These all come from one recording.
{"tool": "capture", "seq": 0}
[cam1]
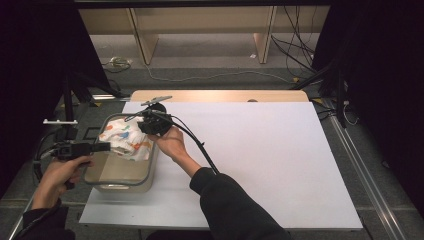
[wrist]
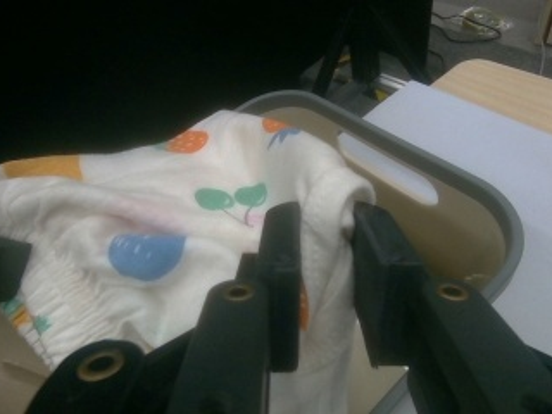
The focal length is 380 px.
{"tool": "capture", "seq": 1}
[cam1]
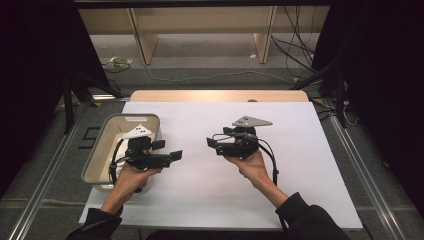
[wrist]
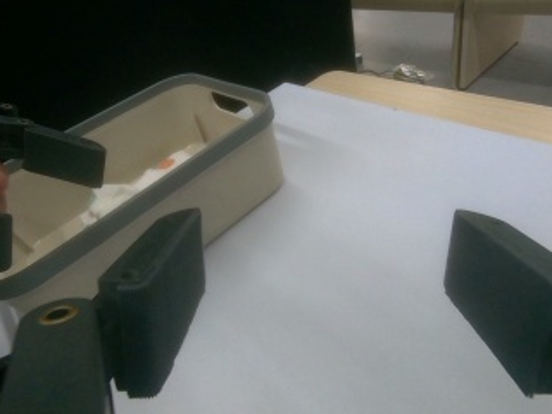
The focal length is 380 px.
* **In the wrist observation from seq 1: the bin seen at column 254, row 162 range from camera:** 34.2 centimeters
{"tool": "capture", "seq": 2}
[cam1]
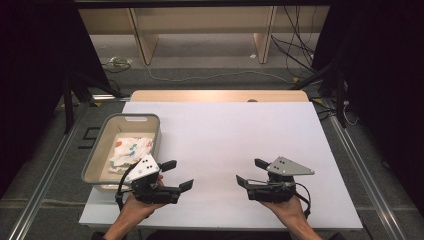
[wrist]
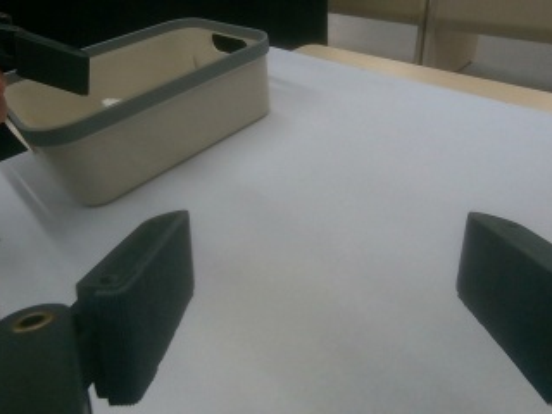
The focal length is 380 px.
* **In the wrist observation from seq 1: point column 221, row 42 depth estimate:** 109.5 centimeters
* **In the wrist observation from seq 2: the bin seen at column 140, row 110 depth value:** 33.7 centimeters
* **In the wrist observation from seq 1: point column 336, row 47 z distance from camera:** 136.7 centimeters
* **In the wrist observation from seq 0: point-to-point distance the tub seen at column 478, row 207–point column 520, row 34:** 172.5 centimeters
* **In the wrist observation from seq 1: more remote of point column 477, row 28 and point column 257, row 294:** point column 477, row 28
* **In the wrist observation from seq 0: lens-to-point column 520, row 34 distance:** 147.2 centimeters
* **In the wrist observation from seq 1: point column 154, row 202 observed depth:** 28.4 centimeters
